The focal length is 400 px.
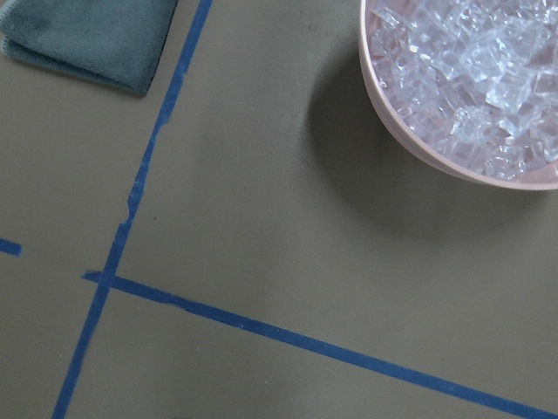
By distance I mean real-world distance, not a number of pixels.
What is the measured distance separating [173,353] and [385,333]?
16.7 centimetres

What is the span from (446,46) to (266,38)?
14.1cm

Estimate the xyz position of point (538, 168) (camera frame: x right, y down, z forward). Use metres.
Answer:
(0.173, -0.027, 0.269)

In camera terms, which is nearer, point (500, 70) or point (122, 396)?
point (500, 70)

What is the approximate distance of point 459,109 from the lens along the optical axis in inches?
10.74

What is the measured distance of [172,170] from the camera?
32.3 centimetres

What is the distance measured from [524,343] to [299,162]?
0.229 metres

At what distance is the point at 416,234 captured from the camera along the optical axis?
1.058 ft

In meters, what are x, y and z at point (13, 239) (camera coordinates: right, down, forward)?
(-0.211, 0.025, 0.319)

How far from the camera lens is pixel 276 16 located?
33.3 cm

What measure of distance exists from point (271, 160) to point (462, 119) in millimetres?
142

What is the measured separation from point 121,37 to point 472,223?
0.315m

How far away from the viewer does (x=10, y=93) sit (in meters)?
0.327

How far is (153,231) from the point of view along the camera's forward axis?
0.320 meters

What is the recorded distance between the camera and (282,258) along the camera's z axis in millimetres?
320

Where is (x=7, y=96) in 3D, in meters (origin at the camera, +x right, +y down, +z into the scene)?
(-0.222, -0.091, 0.326)

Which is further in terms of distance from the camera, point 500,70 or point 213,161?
point 213,161

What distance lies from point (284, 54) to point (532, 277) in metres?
0.268

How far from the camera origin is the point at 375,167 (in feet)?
1.067

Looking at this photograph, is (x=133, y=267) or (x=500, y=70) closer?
(x=500, y=70)

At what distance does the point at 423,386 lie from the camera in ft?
1.035
